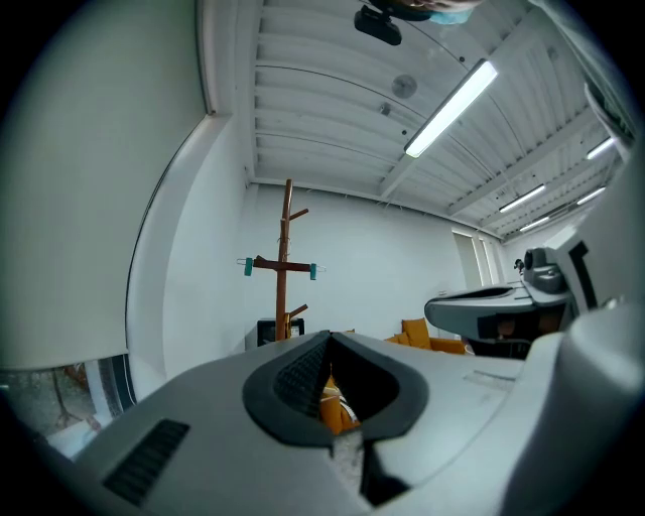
Q: Give me the difference in range between the spot at [257, 158] and the spot at [223, 310], the first being farther. In m, please.
A: The range offset of the spot at [257, 158] beyond the spot at [223, 310] is 0.52 m.
Q: Give the 3D distance separating the spot at [344, 188] and the spot at [400, 216]. In m, please.
A: A string stretched from the spot at [344, 188] to the spot at [400, 216] would measure 1.16 m.
Q: Next, the distance between the spot at [257, 158] and the spot at [416, 192]. In m, please.
A: The spot at [257, 158] and the spot at [416, 192] sit about 2.66 m from each other.
Q: camera to the spot at [452, 256] distance pls
In m, please.
A: Measured from the camera, the spot at [452, 256] is 2.60 m away.
Q: Give me the direct distance from the spot at [223, 310] to the spot at [452, 256]. In m, please.
A: The Euclidean distance from the spot at [223, 310] to the spot at [452, 256] measures 3.83 m.
Q: How far away does the spot at [344, 188] sit from the point where this was shot (m)?
A: In camera coordinates, the spot at [344, 188] has a depth of 2.12 m.
